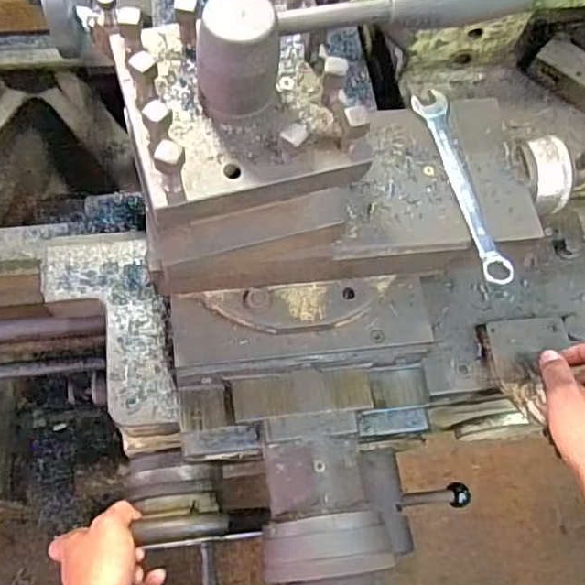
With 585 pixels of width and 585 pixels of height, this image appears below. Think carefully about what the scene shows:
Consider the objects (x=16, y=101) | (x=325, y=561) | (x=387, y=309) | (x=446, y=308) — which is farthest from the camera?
(x=16, y=101)

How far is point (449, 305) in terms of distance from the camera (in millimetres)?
630

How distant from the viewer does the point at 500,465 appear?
149.6 cm

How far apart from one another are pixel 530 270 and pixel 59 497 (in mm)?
1107

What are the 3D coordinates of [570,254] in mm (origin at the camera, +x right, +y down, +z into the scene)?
(275, -40, 658)

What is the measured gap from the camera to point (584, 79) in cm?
66.2

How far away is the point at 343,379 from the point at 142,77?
308 millimetres

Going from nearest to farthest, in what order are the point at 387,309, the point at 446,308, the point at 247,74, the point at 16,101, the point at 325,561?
1. the point at 247,74
2. the point at 325,561
3. the point at 387,309
4. the point at 446,308
5. the point at 16,101

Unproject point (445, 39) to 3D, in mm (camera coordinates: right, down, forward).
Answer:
(150, -249, 626)

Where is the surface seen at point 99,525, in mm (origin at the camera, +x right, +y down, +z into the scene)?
(-165, 197, 556)

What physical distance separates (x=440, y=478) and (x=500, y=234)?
3.489 ft

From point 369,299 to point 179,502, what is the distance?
0.286 m

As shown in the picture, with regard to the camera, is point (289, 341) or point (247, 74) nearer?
point (247, 74)

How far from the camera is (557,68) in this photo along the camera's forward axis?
0.665 m

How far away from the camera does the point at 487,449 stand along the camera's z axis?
150.4 centimetres

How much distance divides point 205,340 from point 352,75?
32.2cm

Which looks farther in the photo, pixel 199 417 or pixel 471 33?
pixel 471 33

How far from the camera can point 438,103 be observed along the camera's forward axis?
0.565m

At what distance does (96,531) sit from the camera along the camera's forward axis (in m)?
0.553

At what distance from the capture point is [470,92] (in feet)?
2.245

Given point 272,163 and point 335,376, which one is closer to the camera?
point 272,163

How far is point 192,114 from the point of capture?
397 mm

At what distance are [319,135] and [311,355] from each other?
21.0 cm
